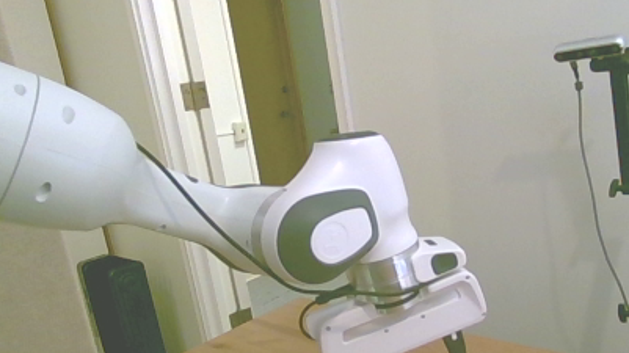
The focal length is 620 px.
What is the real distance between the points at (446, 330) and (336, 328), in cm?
12.8
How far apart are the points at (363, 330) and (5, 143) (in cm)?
39.3
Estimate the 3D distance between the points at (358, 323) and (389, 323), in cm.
3.5
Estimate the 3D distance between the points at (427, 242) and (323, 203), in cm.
17.3
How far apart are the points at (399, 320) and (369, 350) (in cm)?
4.6
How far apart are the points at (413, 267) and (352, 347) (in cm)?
11.4
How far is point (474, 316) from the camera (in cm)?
71.5
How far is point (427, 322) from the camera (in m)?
0.700
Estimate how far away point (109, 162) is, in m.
0.449
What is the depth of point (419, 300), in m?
0.694
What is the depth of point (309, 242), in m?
0.563
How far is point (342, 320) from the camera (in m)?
0.670
